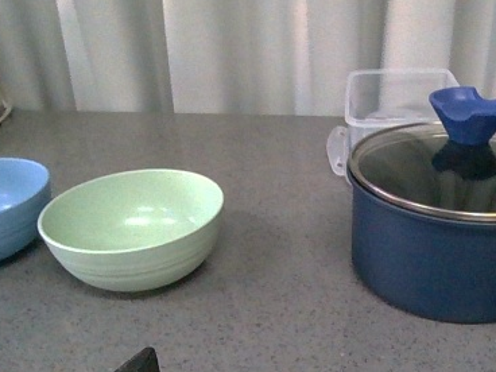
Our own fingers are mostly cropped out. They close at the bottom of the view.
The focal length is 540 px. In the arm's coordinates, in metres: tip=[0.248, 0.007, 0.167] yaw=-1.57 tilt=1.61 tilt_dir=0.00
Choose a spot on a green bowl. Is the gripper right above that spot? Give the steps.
Green bowl: at (132, 227)
Going straight down, the gripper lands: below the picture
Gap right in the picture ≈ -0.178 m
Gap up in the picture ≈ 0.333 m
Picture right, in the arm's axes = (cos(yaw), sin(yaw)) = (cos(-1.57), sin(-1.57)) = (0.001, -1.000)
Picture up, in the arm's axes = (-sin(yaw), cos(yaw)) = (1.000, 0.001)
Move = gap right · picture right + gap up · picture up = -0.178 · (0.001, -1.000) + 0.333 · (1.000, 0.001) = (0.333, 0.178) m
Goal = tip + move = (0.248, 0.007) + (0.333, 0.178) = (0.581, 0.185) m
Length of the move = √(0.333² + 0.178²) = 0.378 m
Lined up (within 0.02 m)? 0.378 ≥ 0.02, so no
